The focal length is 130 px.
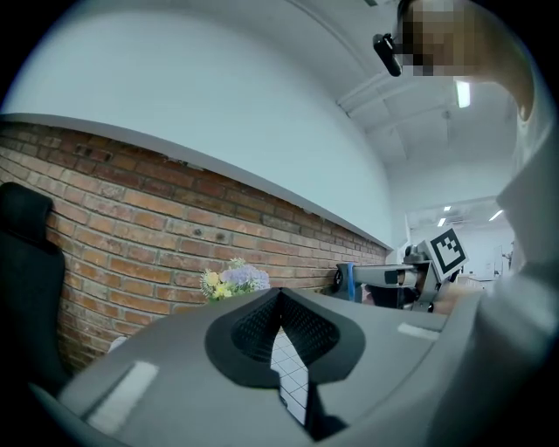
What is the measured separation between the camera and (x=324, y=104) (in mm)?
870

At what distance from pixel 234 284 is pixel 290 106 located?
0.891 m

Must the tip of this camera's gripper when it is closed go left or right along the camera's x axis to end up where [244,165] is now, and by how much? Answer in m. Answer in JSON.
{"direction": "left", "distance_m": 0.121}

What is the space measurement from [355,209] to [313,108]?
2.569 ft

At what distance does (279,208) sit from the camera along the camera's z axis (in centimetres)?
65.5

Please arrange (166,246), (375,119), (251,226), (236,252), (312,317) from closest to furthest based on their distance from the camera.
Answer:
(312,317), (166,246), (236,252), (251,226), (375,119)

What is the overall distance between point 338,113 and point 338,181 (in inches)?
34.36

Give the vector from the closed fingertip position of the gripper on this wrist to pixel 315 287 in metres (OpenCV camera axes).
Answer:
(0.221, 0.346, 0.643)

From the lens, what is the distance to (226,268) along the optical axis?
477 mm

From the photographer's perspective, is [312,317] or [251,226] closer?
[312,317]

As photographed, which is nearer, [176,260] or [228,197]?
[176,260]

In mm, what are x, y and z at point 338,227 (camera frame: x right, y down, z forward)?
(458, 32, 959)

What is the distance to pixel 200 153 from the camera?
13.34 inches

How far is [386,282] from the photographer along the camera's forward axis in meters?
0.155

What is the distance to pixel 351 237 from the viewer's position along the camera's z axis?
1075 mm

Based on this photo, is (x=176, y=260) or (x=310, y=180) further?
(x=310, y=180)

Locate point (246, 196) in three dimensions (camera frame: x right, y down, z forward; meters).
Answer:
(-0.138, -0.115, 0.557)

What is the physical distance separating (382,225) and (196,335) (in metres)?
1.783

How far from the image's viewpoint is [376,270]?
0.169m

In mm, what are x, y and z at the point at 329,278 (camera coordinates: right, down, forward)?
(353, 386, 841)

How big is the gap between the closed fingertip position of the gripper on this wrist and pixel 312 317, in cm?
4.6

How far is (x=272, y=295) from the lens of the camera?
93 mm

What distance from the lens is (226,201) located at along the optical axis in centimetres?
50.6

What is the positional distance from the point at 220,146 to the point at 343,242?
1.019 meters

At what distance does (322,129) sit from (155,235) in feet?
3.481

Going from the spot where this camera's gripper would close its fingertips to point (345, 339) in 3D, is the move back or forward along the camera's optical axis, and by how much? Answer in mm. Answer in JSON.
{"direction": "back", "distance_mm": 69}

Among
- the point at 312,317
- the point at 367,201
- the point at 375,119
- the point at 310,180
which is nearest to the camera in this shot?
the point at 312,317
